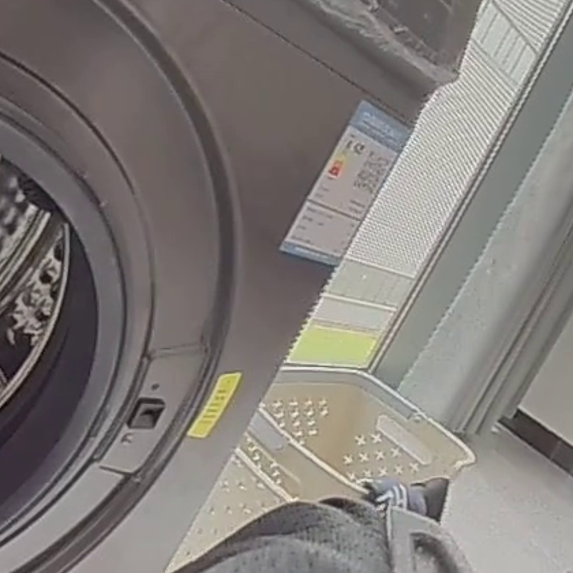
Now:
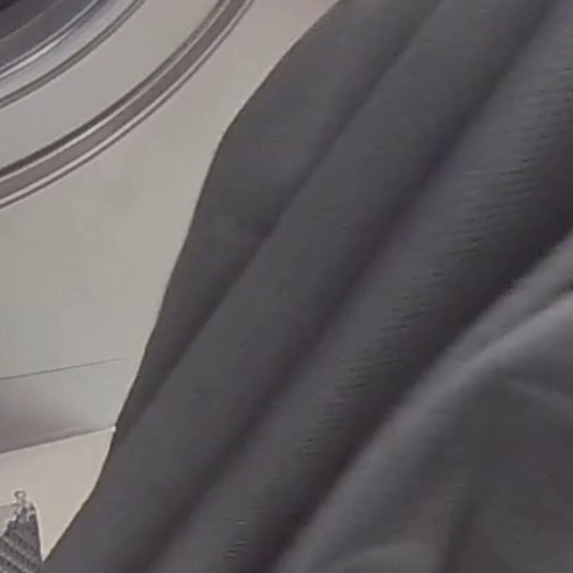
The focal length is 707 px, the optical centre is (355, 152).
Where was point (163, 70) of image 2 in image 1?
[76, 537]
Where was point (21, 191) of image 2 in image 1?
out of view
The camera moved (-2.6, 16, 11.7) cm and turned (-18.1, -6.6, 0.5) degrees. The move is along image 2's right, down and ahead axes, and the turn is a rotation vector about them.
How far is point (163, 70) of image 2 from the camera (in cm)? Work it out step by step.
Same point in image 1: (76, 537)
Lens distortion: too large to triangulate
Estimated depth ~ 38.2 cm
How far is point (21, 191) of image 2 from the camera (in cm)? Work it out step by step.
Same point in image 1: out of view, so can't triangulate
Estimated depth ~ 36.3 cm
